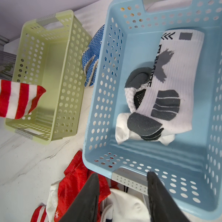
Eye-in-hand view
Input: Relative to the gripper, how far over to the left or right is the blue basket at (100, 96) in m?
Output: left: 0.044 metres
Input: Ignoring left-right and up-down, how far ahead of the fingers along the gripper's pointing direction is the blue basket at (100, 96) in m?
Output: 0.166 metres
